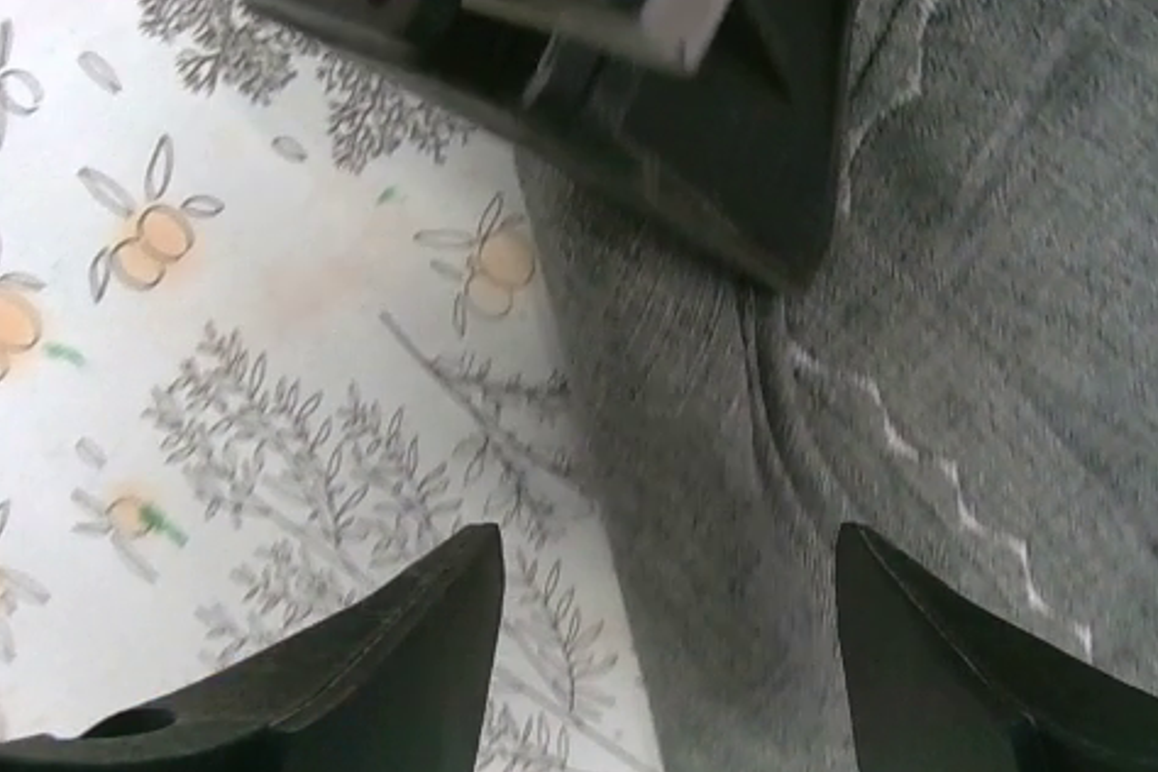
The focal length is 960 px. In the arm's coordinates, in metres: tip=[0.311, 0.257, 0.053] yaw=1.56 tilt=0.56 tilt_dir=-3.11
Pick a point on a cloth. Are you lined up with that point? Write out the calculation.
Cloth: at (1117, 345)
Where the gripper would land: (673, 471)
Error right in the image ≈ 0.080 m
Error up in the image ≈ 0.025 m
Image right, in the arm's axes = (cos(yaw), sin(yaw)) = (cos(1.56), sin(1.56)) = (0.011, 1.000)
Image up, in the arm's axes = (-sin(yaw), cos(yaw)) = (-1.000, 0.011)
Move = error right × image right + error up × image up = 0.080 × (0.011, 1.000) + 0.025 × (-1.000, 0.011) = (-0.024, 0.080) m
Goal = tip + move = (0.311, 0.257) + (-0.024, 0.080) = (0.287, 0.337) m
Distance to move = √((-0.024)² + 0.080²) = 0.084 m
Lined up (within 0.02 m)? 0.084 ≥ 0.02, so no
